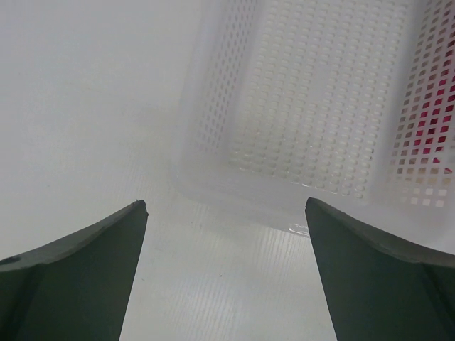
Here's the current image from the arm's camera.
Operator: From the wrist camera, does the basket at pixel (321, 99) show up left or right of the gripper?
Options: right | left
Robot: right
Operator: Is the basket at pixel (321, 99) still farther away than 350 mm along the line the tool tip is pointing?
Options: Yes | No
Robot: No
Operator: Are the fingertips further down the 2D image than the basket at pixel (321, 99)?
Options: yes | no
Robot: yes
